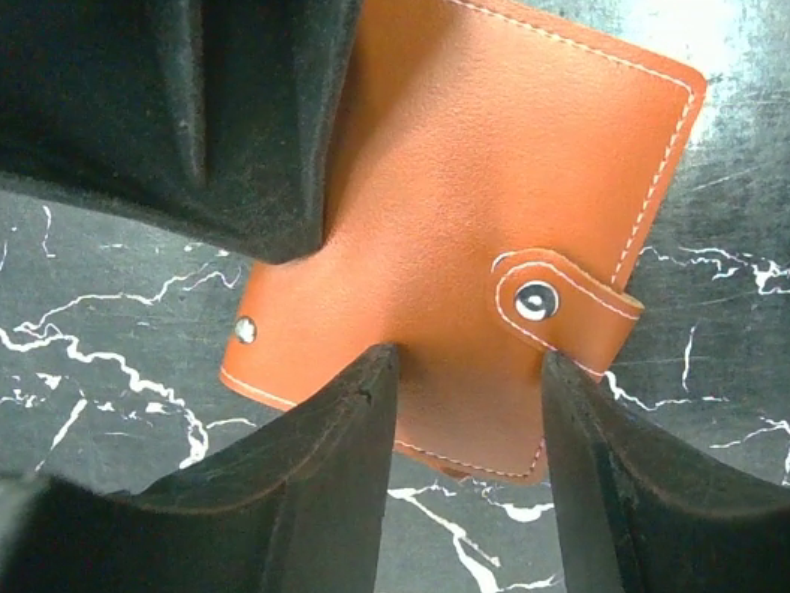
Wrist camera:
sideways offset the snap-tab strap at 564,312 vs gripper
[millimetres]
right 22 millimetres

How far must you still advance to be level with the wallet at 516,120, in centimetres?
approx. 3.1 centimetres

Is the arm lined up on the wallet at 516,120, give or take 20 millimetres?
no

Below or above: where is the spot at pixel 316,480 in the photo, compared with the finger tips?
below

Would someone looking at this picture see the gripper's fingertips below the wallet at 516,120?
yes

